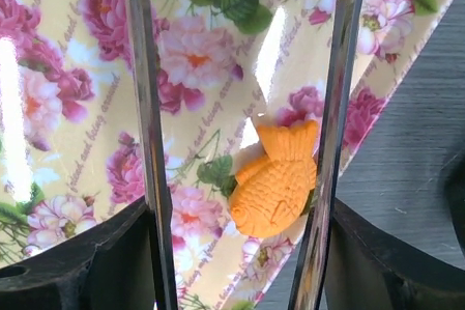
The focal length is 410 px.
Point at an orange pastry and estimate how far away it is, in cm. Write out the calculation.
Position in the image: (269, 198)
Edges: (260, 237), (289, 128)
Span in pixels = sqrt((289 - 260)^2 + (237 - 128)^2) = 113 px
Physical span: about 5.5 cm
Distance = focal length * physical span / span in pixels = 410 * 5.5 / 113 = 20.0 cm
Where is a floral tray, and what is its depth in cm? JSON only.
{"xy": [27, 148], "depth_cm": 17.9}
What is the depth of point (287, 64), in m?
0.18
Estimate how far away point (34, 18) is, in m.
0.16
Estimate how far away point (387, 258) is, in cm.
8.6
